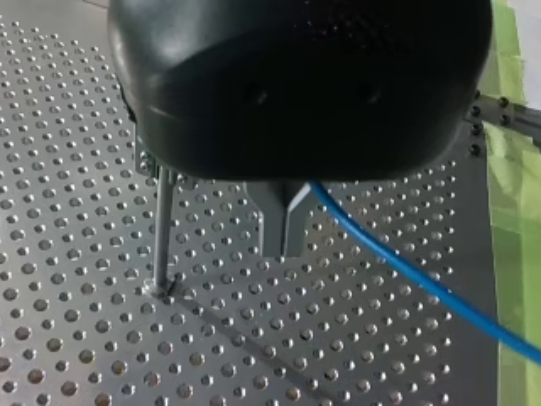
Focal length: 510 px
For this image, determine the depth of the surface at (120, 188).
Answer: About 375 mm.
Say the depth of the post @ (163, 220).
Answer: Roughly 277 mm from the viewpoint.
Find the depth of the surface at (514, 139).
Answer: 500 mm.
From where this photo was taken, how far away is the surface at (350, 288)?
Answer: Roughly 358 mm from the viewpoint.
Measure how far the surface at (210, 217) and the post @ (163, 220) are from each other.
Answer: Approximately 99 mm.
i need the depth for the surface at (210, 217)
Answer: Roughly 374 mm from the viewpoint.
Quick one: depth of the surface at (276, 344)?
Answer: Roughly 320 mm from the viewpoint.
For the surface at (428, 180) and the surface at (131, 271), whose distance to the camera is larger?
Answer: Probably the surface at (428, 180).
